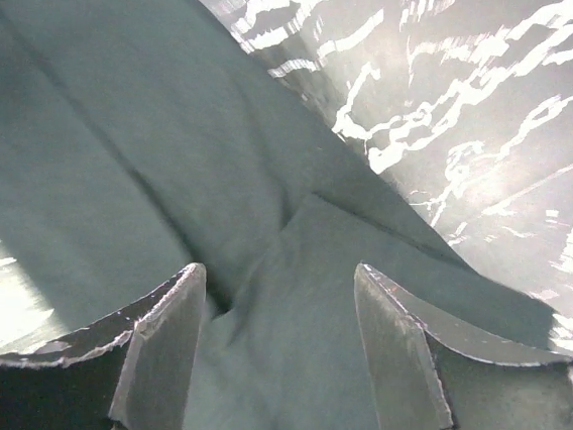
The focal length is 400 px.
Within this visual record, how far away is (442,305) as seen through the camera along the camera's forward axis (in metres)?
0.277

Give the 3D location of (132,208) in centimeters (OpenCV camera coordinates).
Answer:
(-11.9, -0.5, 30.4)

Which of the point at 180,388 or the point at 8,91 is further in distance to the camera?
the point at 8,91

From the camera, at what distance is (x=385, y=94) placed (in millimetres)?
290

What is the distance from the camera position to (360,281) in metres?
0.142

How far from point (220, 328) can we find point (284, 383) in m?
0.062

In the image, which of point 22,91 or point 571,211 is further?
point 22,91

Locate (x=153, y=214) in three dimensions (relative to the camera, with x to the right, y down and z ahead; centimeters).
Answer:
(-10.2, 0.0, 30.2)

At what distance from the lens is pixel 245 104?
299 mm

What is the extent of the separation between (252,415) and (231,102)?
23.3 cm

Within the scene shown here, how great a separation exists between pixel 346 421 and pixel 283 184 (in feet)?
0.580

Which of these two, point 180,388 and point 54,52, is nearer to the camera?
point 180,388

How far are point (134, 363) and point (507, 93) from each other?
300 mm

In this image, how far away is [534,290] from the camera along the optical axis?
27.2cm

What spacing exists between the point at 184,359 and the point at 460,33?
289mm

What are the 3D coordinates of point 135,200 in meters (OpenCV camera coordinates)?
(-0.117, -0.011, 0.304)

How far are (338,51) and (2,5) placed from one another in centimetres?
28.0

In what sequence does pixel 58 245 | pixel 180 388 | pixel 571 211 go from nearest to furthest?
pixel 180 388 → pixel 571 211 → pixel 58 245

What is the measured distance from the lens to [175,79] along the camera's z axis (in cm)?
30.6

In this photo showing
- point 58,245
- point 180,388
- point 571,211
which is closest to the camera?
point 180,388

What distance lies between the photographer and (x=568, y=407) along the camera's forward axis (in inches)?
1.76

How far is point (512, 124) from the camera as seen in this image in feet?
0.918

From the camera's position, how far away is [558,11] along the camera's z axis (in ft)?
0.924
